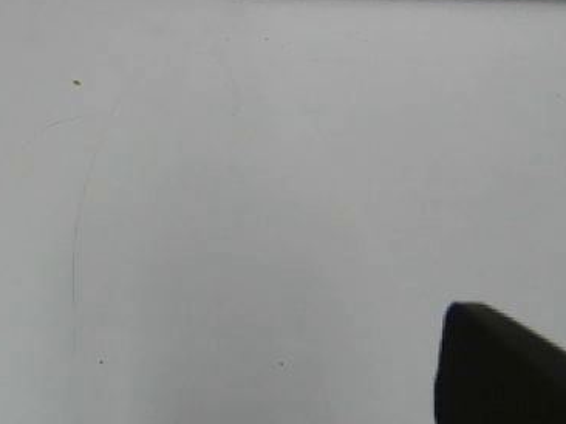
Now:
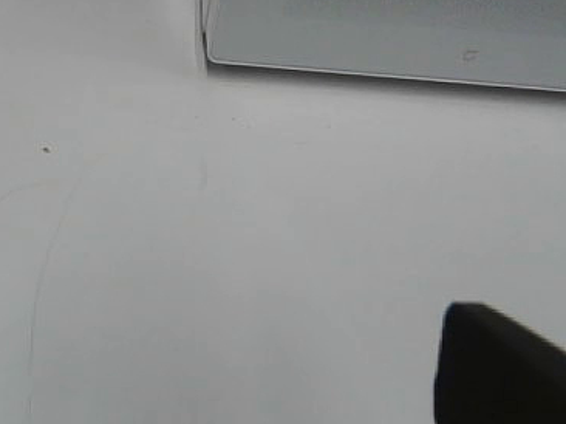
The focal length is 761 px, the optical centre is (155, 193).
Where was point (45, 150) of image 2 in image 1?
[76, 83]
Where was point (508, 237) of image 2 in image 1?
[552, 149]
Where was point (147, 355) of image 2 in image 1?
[185, 285]
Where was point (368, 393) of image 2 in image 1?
[406, 315]
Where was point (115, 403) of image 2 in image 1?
[155, 333]
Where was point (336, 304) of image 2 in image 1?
[373, 227]
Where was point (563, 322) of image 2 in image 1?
out of view
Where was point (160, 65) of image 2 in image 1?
out of view
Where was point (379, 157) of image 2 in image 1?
[418, 70]
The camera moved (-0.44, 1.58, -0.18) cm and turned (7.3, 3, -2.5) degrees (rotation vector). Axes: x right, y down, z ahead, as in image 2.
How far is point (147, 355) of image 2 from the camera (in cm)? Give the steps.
Match in image 1: (185, 285)
Lens distortion: small
Corrected for the turn = (185, 285) rotated by (-7.3, -3, 2.5) degrees = (139, 386)
Parallax in y = 386 - 355 = 31 px
Pixels from centre = 386 - 193 = 193 px
Depth = (focal length × move down - pixels from centre × move ahead) / parallax = (761 × 1.58 - 193 × (-0.18)) / 31 = (1202.38 - (-34.74)) / 31 = 1237.12 / 31 = 39.9 cm
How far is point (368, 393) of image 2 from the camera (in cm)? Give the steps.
Match in image 1: (406, 315)
Lens distortion: small
Corrected for the turn = (406, 315) rotated by (-7.3, -3, 2.5) degrees = (362, 425)
Parallax in y = 425 - 393 = 32 px
Pixels from centre = 425 - 193 = 232 px
Depth = (focal length × move down - pixels from centre × move ahead) / parallax = (761 × 1.58 - 232 × (-0.18)) / 32 = (1202.38 - (-41.76)) / 32 = 1244.14 / 32 = 38.9 cm
